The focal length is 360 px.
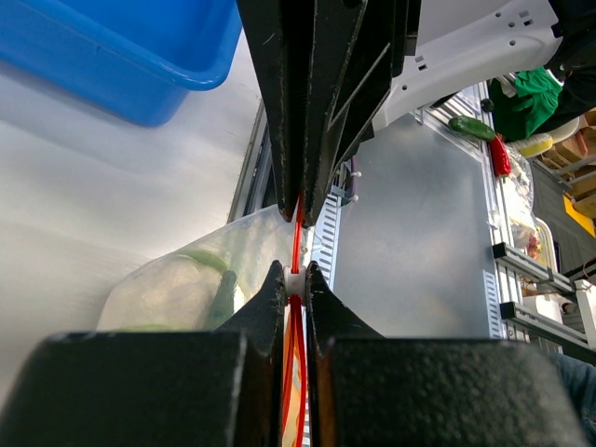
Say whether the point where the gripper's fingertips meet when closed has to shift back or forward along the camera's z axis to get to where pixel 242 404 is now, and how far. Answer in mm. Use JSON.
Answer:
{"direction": "back", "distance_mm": 113}

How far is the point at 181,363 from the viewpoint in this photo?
3.2 cm

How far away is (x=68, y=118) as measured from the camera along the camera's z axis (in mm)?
372

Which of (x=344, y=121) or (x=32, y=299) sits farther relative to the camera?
(x=32, y=299)

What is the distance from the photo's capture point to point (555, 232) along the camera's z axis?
307.5 centimetres

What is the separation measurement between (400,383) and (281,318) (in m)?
0.064

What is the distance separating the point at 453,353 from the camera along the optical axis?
33 millimetres

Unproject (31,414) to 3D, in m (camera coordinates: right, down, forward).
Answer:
(-0.022, 0.015, 0.030)

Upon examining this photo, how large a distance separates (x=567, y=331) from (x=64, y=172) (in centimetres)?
87.1

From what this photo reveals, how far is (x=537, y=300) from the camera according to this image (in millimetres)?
747

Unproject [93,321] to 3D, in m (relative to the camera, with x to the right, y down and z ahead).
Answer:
(-0.184, 0.085, 0.320)

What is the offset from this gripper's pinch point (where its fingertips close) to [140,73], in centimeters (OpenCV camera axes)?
(-14.1, -15.4, 17.1)

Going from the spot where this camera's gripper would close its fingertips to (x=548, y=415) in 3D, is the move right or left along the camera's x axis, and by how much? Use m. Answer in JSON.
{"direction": "right", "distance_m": 0.022}

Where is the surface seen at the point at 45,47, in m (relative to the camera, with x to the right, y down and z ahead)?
(-0.225, -0.157, 0.316)

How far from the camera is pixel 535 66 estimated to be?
376 mm

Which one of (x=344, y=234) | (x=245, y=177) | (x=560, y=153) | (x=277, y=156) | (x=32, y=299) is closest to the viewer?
(x=277, y=156)

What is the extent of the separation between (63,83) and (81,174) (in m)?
0.095

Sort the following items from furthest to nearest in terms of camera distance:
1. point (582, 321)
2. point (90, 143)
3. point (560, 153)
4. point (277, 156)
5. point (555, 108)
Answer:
1. point (560, 153)
2. point (555, 108)
3. point (582, 321)
4. point (90, 143)
5. point (277, 156)

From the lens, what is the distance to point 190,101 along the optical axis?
463 millimetres

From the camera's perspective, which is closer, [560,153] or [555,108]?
[555,108]

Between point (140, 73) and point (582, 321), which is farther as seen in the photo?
point (582, 321)

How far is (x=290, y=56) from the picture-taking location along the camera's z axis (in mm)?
126

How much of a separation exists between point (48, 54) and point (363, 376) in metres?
0.409

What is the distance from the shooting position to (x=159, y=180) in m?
0.402

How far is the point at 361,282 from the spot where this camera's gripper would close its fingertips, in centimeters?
37.0

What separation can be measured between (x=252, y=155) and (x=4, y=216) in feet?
0.894

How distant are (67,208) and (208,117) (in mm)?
203
